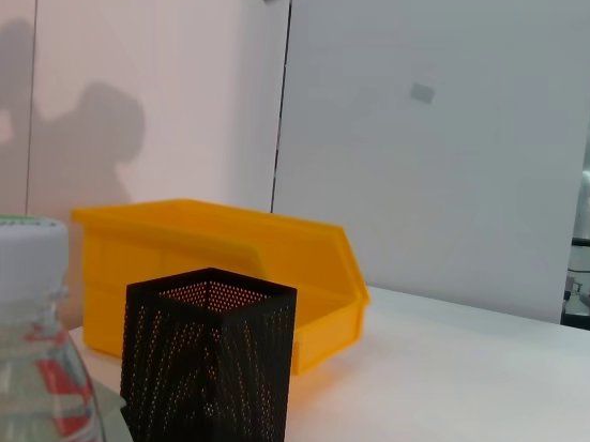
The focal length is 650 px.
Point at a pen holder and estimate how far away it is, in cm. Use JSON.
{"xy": [209, 368], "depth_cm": 34.0}
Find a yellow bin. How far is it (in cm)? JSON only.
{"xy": [215, 254], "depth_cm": 46.7}
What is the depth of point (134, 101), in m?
0.656
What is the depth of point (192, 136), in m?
0.745
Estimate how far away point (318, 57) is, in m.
0.867
